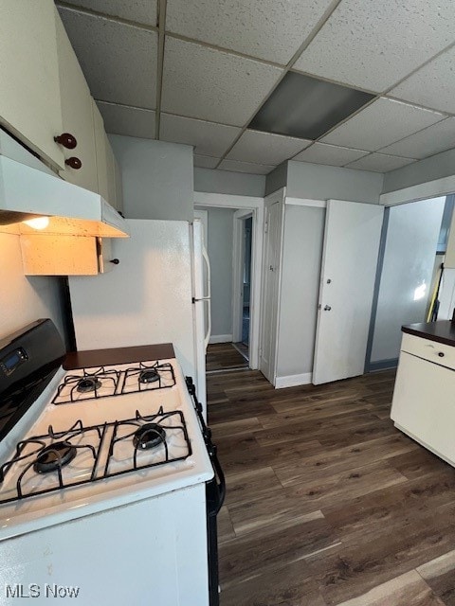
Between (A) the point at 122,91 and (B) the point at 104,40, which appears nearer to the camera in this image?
(B) the point at 104,40

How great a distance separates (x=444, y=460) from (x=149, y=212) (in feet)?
9.78

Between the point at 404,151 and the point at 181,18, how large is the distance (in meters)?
2.08

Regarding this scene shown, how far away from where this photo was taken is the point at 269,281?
2.80m

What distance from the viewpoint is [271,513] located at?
1.39 m

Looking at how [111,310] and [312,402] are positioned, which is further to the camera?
[312,402]

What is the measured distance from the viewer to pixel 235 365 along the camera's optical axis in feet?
10.8

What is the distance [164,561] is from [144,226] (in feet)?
4.83

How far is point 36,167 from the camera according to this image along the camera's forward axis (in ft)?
2.06

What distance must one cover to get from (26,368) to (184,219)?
160 cm

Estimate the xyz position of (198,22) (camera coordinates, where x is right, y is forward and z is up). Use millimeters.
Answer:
(-115, 952, 1117)

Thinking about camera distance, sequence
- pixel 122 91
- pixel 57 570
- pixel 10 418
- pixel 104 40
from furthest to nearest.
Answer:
pixel 122 91, pixel 104 40, pixel 10 418, pixel 57 570

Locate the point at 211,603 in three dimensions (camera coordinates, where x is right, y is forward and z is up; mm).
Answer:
(-52, 799, -1004)

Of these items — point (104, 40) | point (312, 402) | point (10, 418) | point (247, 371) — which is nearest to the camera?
point (10, 418)

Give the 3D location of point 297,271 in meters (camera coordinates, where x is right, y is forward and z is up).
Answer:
(0.75, 2.58, 0.34)

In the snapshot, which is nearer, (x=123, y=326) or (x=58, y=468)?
(x=58, y=468)

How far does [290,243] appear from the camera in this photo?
2.50 metres

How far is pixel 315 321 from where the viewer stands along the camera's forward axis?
2.74 metres

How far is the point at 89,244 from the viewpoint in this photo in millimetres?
1180

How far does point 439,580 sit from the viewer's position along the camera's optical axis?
3.62 ft

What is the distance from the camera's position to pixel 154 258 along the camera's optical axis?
152cm

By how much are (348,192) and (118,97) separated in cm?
227

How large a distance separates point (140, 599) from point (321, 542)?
1067mm
